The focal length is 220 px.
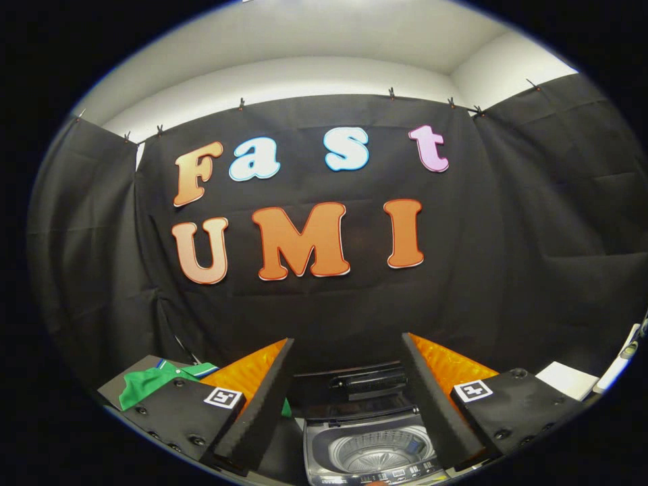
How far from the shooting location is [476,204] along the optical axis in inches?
34.08

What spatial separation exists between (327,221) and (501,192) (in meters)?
0.95

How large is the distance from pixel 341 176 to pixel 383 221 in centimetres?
27.4

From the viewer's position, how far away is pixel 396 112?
878mm

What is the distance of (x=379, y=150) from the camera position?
87.0 cm

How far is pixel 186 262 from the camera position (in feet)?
2.80

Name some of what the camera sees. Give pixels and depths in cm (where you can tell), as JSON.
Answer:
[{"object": "green garment", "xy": [150, 381]}, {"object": "booth wall", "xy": [516, 236], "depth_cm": 77.1}, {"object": "washing machine", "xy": [374, 445]}]

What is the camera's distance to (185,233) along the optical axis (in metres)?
0.85

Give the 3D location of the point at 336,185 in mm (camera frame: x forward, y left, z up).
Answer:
(862, -47, 271)

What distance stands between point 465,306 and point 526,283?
1.191ft

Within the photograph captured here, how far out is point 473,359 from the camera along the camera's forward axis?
833 millimetres

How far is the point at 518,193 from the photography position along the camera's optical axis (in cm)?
74.1

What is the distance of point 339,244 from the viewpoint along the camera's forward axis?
2.819ft

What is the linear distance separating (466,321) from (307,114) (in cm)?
142.2

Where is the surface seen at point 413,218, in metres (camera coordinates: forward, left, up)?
(0.865, -0.377, 0.122)
